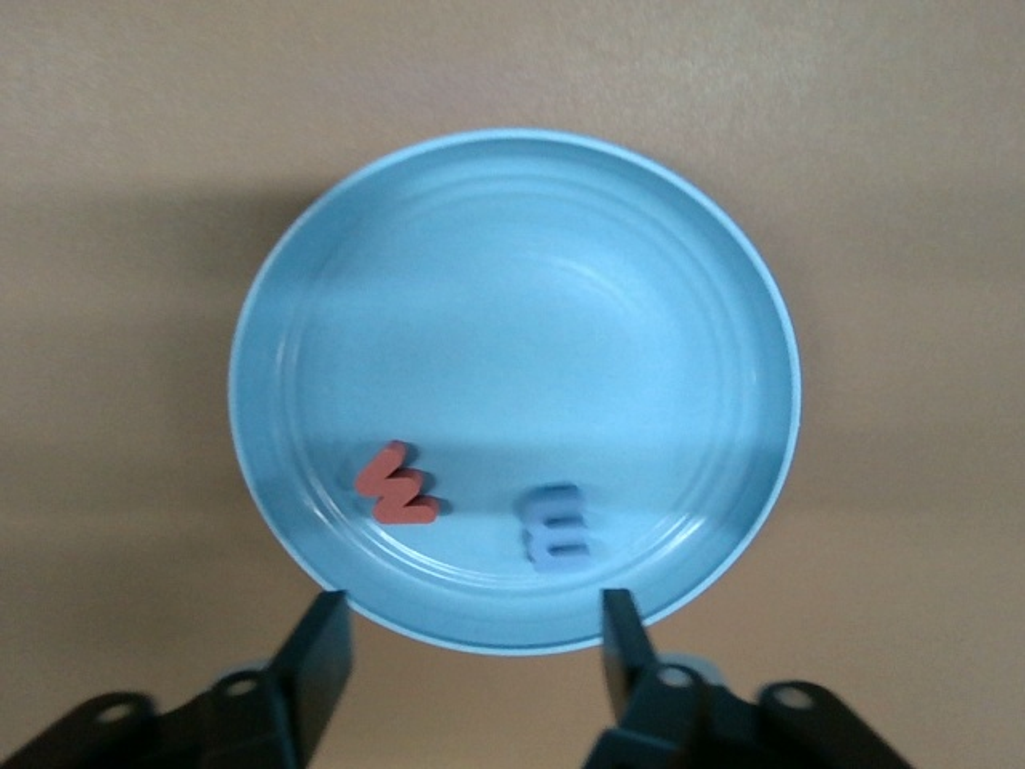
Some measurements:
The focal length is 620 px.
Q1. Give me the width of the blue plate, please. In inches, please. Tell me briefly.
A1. 8 inches, roughly.

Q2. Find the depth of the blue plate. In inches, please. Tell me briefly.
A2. About 9 inches.

